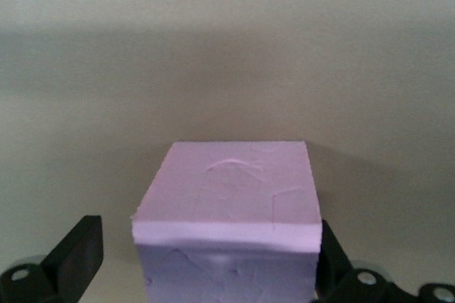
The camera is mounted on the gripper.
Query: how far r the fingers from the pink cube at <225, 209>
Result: 5.7 centimetres.
